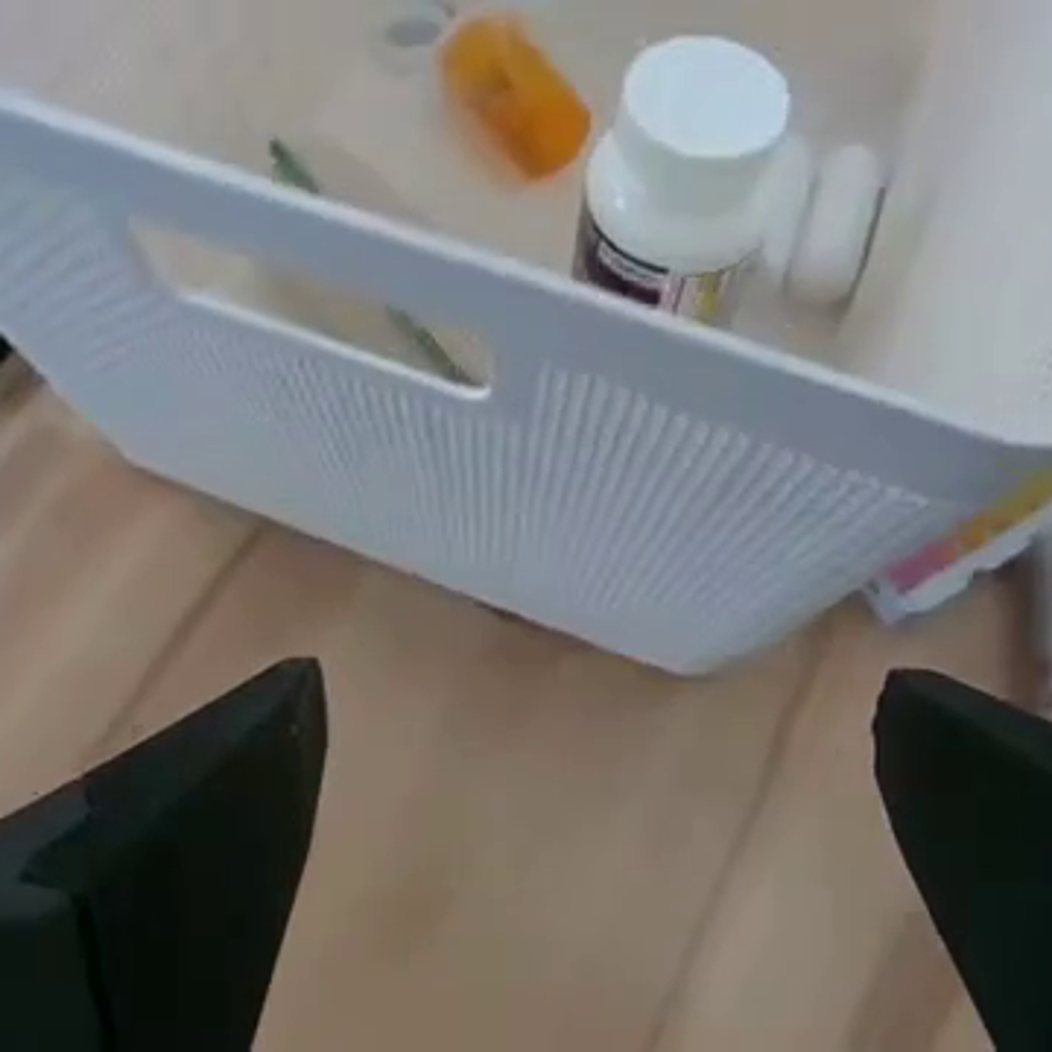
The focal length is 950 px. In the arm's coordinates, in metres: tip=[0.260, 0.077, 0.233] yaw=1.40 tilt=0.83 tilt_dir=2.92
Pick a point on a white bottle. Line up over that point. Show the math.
White bottle: at (670, 229)
Going straight down, the gripper lands at: (516, 911)
Gap right in the image ≈ 0.038 m
Gap up in the image ≈ 0.166 m
Image right, in the arm's axes = (cos(yaw), sin(yaw)) = (cos(1.40), sin(1.40)) = (0.170, 0.985)
Image up, in the arm's axes = (-sin(yaw), cos(yaw)) = (-0.985, 0.170)
Move = gap right · image right + gap up · image up = 0.038 · (0.170, 0.985) + 0.166 · (-0.985, 0.170) = (-0.157, 0.066) m
New position = tip + move = (0.260, 0.077) + (-0.157, 0.066) = (0.103, 0.143) m
Distance to move = √((-0.157)² + 0.066²) = 0.170 m
Already lined up (within 0.02 m)? 0.170 ≥ 0.02, so no
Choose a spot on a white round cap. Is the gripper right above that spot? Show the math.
White round cap: at (702, 118)
Going straight down, the gripper lands at: (516, 911)
Gap right in the image ≈ 0.048 m
Gap up in the image ≈ 0.197 m
Image right, in the arm's axes = (cos(yaw), sin(yaw)) = (cos(1.40), sin(1.40)) = (0.170, 0.985)
Image up, in the arm's axes = (-sin(yaw), cos(yaw)) = (-0.985, 0.170)
Move = gap right · image right + gap up · image up = 0.048 · (0.170, 0.985) + 0.197 · (-0.985, 0.170) = (-0.186, 0.081) m
New position = tip + move = (0.260, 0.077) + (-0.186, 0.081) = (0.074, 0.158) m
Distance to move = √((-0.186)² + 0.081²) = 0.203 m
Lined up (within 0.02 m)? 0.203 ≥ 0.02, so no
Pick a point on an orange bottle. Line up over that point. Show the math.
Orange bottle: at (501, 83)
Going straight down, the gripper lands at: (516, 911)
Gap right in the image ≈ -0.008 m
Gap up in the image ≈ 0.335 m
Image right, in the arm's axes = (cos(yaw), sin(yaw)) = (cos(1.40), sin(1.40)) = (0.170, 0.985)
Image up, in the arm's axes = (-sin(yaw), cos(yaw)) = (-0.985, 0.170)
Move = gap right · image right + gap up · image up = -0.008 · (0.170, 0.985) + 0.335 · (-0.985, 0.170) = (-0.331, 0.049) m
New position = tip + move = (0.260, 0.077) + (-0.331, 0.049) = (-0.071, 0.126) m
Distance to move = √((-0.331)² + 0.049²) = 0.335 m
Already lined up (within 0.02 m)? 0.335 ≥ 0.02, so no
